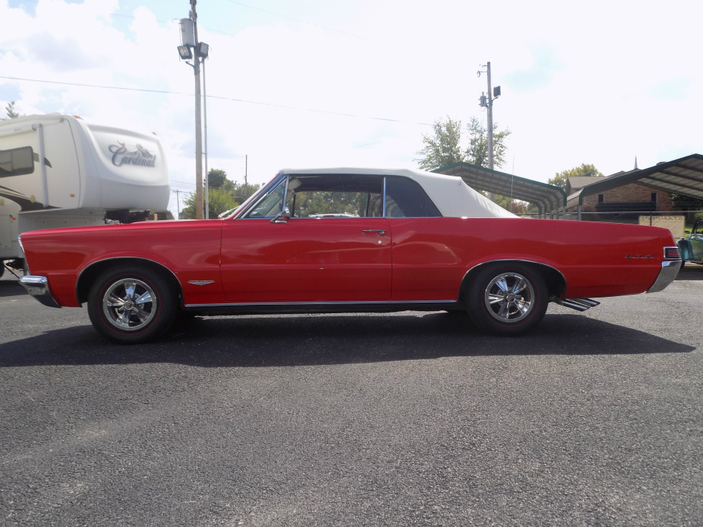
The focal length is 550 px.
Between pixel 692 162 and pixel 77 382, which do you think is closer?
pixel 77 382

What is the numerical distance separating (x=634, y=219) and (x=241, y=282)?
2633 centimetres

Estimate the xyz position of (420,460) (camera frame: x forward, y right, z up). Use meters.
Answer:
(2.49, 0.31, -0.89)

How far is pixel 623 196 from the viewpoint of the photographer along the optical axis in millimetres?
46375

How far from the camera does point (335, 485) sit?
2.27 m

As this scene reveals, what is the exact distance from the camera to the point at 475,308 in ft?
16.5

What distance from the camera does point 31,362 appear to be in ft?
14.3

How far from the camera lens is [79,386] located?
3.69 meters

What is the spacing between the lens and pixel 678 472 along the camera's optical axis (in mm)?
2375

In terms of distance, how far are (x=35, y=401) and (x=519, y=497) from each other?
2.89 meters

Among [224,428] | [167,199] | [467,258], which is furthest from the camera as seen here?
[167,199]

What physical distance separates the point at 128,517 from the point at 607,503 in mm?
1807

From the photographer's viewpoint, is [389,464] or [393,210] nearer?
[389,464]

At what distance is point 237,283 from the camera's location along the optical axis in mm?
4977

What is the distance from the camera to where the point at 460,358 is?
4316mm

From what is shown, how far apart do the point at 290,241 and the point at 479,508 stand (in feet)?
10.7

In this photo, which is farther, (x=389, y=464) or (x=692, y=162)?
(x=692, y=162)

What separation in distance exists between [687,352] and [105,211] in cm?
1043

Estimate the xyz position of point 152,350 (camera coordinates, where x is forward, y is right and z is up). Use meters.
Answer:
(4.74, -1.70, -0.74)

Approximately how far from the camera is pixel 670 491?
221 centimetres

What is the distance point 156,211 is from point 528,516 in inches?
456

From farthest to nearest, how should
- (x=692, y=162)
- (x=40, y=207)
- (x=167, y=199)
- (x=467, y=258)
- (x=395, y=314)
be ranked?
(x=692, y=162) > (x=167, y=199) > (x=40, y=207) > (x=395, y=314) > (x=467, y=258)

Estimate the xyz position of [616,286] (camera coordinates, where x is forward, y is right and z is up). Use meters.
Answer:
(5.16, 2.47, -0.21)
